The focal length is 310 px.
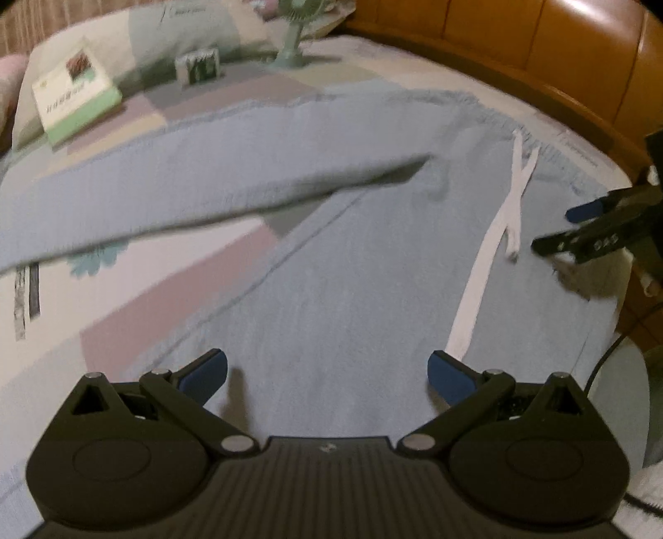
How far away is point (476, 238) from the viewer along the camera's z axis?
238 mm

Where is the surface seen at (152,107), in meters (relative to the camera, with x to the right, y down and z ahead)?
(-0.307, -0.302, 0.414)

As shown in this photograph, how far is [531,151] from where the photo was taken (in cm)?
32.2

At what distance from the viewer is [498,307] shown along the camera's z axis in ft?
0.65

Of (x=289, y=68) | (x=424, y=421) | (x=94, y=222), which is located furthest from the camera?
(x=289, y=68)

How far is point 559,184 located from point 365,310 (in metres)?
0.33

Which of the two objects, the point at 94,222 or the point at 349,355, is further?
the point at 94,222

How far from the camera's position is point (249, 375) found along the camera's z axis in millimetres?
164

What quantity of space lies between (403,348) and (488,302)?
0.255ft

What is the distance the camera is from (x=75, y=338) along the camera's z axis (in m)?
0.17

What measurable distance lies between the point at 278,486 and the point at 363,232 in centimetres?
20.5

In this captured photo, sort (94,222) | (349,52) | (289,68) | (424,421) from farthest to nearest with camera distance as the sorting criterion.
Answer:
(349,52) → (289,68) → (94,222) → (424,421)

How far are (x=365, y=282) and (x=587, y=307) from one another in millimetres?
204

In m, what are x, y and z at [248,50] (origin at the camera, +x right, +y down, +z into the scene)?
(-0.176, -0.511, 0.532)

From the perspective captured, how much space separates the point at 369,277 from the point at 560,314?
161 mm

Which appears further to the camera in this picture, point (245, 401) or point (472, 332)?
point (472, 332)

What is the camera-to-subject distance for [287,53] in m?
0.51

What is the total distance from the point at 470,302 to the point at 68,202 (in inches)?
16.86

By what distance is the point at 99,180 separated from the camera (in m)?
0.29

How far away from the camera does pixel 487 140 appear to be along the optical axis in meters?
0.34

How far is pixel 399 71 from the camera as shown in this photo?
1.815 ft

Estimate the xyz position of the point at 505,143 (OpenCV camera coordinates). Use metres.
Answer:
(0.242, -0.185, 0.339)

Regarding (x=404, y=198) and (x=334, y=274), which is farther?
(x=404, y=198)
